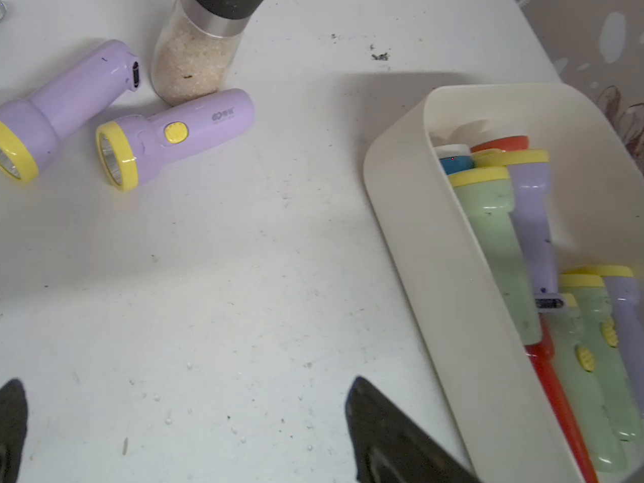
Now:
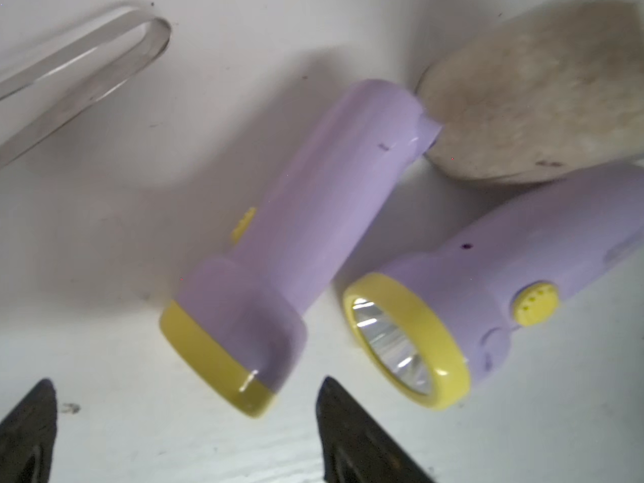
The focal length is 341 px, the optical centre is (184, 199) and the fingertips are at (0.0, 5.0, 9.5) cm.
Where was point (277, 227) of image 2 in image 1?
[49, 91]
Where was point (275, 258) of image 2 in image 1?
[45, 103]
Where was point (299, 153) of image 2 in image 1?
[70, 67]
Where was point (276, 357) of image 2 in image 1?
[41, 149]
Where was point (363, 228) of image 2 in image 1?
[98, 100]
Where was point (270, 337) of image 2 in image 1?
[40, 138]
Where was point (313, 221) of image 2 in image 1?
[67, 88]
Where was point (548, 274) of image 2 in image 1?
[182, 119]
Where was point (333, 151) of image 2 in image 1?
[81, 61]
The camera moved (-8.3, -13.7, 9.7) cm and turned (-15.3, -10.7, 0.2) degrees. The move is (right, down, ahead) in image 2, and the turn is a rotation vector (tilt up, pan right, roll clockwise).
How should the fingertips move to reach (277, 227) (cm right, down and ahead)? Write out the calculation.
In image 1: (49, 91)
Lens distortion: small
Without the rotation = (49, 91) rotated by (15.3, 10.7, -0.2) degrees = (106, -11)
Shift in y = -11 − 227 = -238 px
Pixels from centre = -11 − 199 = -210 px
Depth = (focal length × move down − pixels from centre × move ahead) ÷ shift = (341 × (-13.7) − (-210) × 9.7) ÷ (-238) = (-4671.7 − (-2037)) ÷ (-238) = -2634.7 ÷ (-238) = 11.1 cm
Right of the camera = (x − centre x) × depth ÷ focal length = (277 − 184) × 11.1 ÷ 341 = 3.0 cm
Down from the camera = (y − centre y) × depth ÷ focal length = (227 − 199) × 11.1 ÷ 341 = 0.9 cm
From the fingertips = (right, down, depth) − fingertips = (3.0, 0.9, 11.1) − (0.0, 5.0, 9.5) = (3.0, -4.1, 1.6) cm
Between the fingers? no
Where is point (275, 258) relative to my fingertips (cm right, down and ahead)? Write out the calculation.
In image 1: (45, 103)
Lens distortion: small
Without the rotation = (45, 103) rotated by (15.3, 10.7, -0.2) degrees = (103, 4)
Shift in y = 4 − 258 = -254 px
Pixels from centre = 4 − 199 = -195 px
Depth = (focal length × move down − pixels from centre × move ahead) ÷ shift = (341 × (-13.7) − (-195) × 9.7) ÷ (-254) = (-4671.7 − (-1891.5)) ÷ (-254) = -2780.2 ÷ (-254) = 10.9 cm
Right of the camera = (x − centre x) × depth ÷ focal length = (275 − 184) × 10.9 ÷ 341 = 2.9 cm
Down from the camera = (y − centre y) × depth ÷ focal length = (258 − 199) × 10.9 ÷ 341 = 1.9 cm
From the fingertips = (right, down, depth) − fingertips = (2.9, 1.9, 10.9) − (0.0, 5.0, 9.5) = (2.9, -3.1, 1.4) cm
Between the fingers? no
